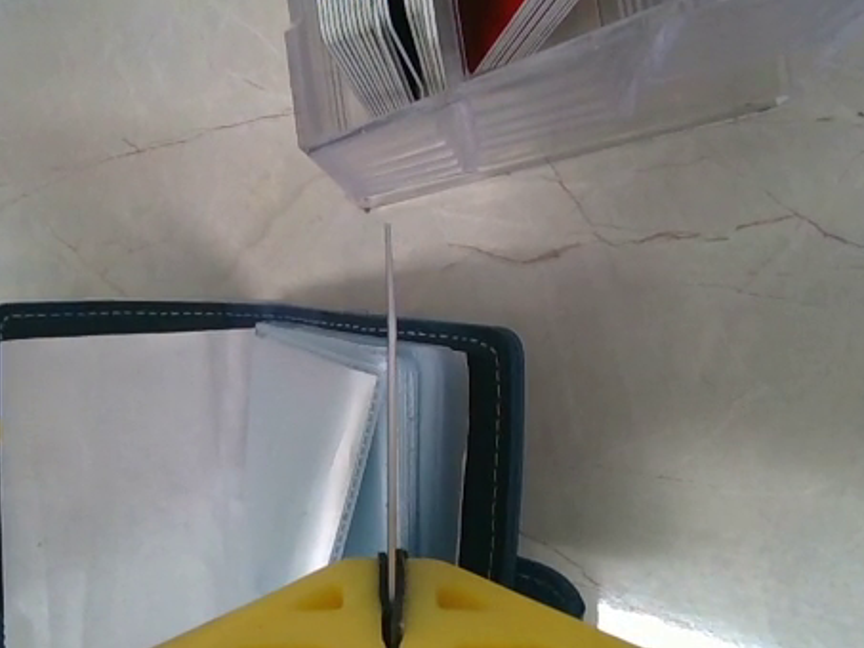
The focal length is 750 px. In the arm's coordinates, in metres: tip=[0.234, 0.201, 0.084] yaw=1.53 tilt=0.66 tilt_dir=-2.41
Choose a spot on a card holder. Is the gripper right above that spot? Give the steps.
Card holder: pixel (493, 349)
Going straight down, the gripper lands at: (512, 515)
Offset right in the image ≈ -0.003 m
Offset up in the image ≈ 0.029 m
Image right, in the arm's axes = (cos(yaw), sin(yaw)) = (cos(1.53), sin(1.53)) = (0.041, 0.999)
Image up, in the arm's axes = (-sin(yaw), cos(yaw)) = (-0.999, 0.041)
Move = offset right × image right + offset up × image up = -0.003 × (0.041, 0.999) + 0.029 × (-0.999, 0.041) = (-0.029, -0.002) m
Target = tip + move = (0.234, 0.201) + (-0.029, -0.002) = (0.205, 0.199) m
Distance to move = √((-0.029)² + (-0.002)²) = 0.029 m
Lined up (within 0.02 m)? 0.029 ≥ 0.02, so no
